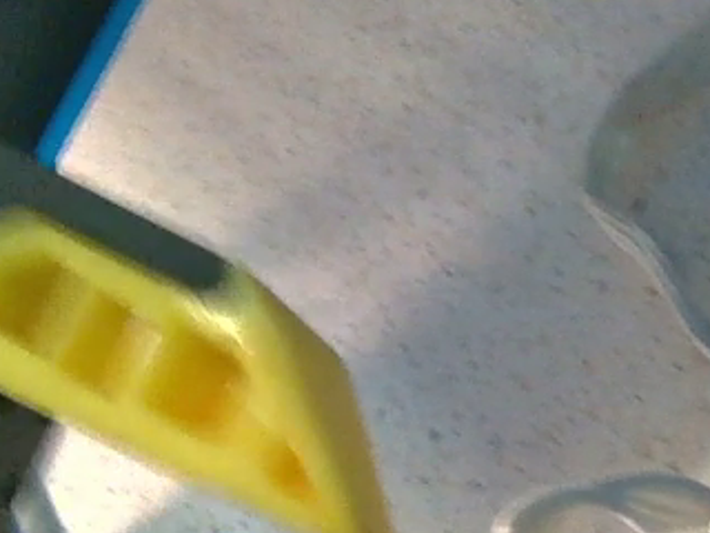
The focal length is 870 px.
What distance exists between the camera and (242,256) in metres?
0.418

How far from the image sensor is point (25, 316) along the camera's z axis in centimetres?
10.9

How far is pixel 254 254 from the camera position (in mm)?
411

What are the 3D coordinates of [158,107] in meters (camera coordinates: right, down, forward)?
(-0.112, -0.090, 0.517)

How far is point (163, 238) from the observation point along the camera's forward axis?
10.7 centimetres

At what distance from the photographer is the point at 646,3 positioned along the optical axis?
29.7cm

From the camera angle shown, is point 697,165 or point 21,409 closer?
point 21,409

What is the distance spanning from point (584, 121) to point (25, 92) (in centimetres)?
46.3

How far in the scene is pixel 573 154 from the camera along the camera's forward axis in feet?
0.984

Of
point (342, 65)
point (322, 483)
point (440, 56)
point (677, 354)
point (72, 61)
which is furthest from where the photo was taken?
point (72, 61)

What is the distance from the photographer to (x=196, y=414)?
0.105m

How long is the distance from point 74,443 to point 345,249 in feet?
0.693

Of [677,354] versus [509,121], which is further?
[509,121]

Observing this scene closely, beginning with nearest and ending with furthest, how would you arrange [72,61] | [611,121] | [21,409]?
[21,409], [611,121], [72,61]

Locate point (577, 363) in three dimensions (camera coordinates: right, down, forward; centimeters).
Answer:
(7.2, 3.1, 27.3)

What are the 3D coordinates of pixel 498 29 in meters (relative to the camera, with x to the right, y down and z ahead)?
(0.056, -0.091, 0.344)

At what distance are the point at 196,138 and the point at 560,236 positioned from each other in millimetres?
246

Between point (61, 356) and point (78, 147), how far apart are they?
1.644 feet

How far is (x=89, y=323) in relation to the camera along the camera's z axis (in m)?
0.106

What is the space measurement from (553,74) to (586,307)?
0.300ft

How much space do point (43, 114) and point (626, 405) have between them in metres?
0.523

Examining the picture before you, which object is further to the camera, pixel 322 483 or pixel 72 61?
pixel 72 61

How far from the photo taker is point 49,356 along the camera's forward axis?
0.104m
